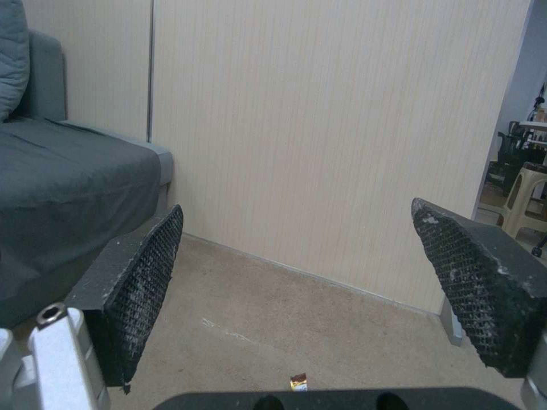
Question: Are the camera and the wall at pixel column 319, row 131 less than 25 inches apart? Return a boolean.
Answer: False

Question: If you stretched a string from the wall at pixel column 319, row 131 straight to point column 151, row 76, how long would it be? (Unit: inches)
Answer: 29

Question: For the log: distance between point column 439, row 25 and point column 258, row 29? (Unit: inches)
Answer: 24

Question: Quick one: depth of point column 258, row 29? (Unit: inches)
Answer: 41

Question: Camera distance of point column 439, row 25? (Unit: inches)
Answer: 36

